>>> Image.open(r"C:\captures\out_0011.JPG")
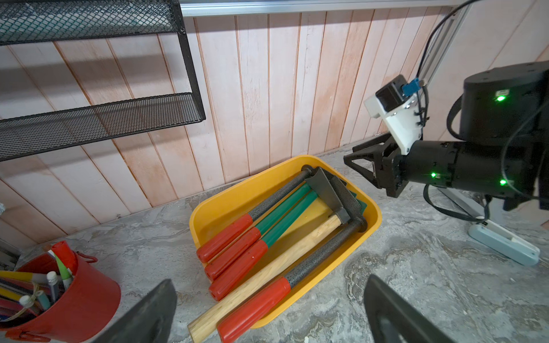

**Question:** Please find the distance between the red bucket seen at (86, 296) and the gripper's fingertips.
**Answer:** The red bucket seen at (86, 296) is 34.4 centimetres away.

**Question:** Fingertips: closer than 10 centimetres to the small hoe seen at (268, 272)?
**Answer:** No.

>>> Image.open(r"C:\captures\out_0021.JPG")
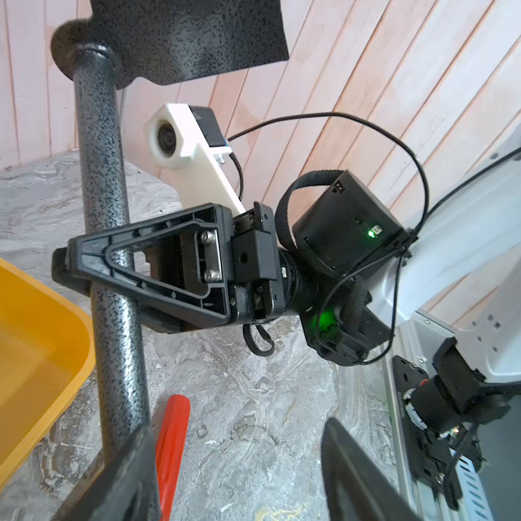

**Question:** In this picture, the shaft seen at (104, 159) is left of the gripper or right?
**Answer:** Hmm, left.

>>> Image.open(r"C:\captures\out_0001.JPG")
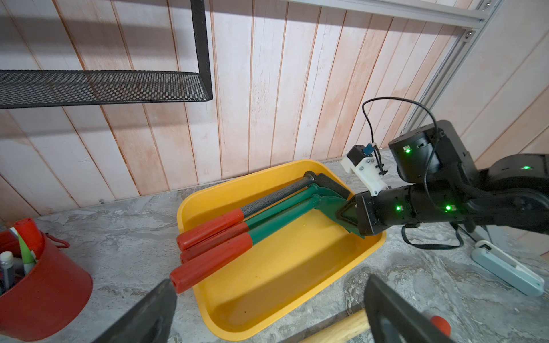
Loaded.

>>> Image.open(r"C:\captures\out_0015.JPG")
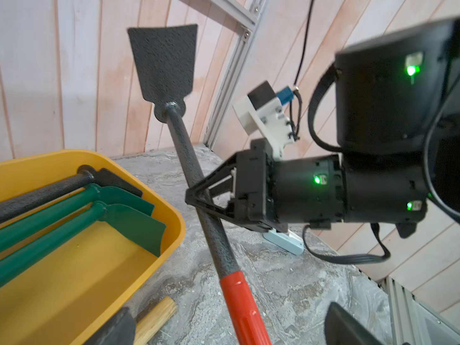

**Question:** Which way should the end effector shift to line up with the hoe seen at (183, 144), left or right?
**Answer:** Left, I think.

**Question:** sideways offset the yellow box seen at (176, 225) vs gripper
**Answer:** Should be 8.4 centimetres to the left.

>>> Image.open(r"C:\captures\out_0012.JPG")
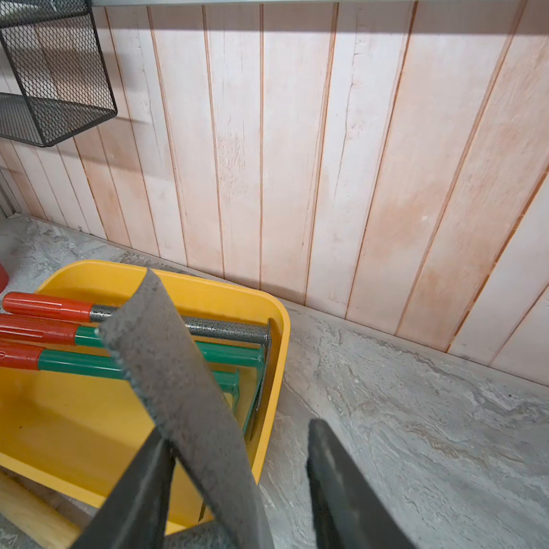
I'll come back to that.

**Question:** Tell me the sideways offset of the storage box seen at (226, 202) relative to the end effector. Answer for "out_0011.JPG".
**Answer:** Probably 9.6 centimetres to the left.

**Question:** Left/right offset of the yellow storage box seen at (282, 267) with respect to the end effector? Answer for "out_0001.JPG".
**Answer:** Best guess: 2.4 centimetres to the right.

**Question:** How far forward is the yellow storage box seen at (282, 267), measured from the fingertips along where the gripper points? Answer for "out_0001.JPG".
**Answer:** 18.4 centimetres.

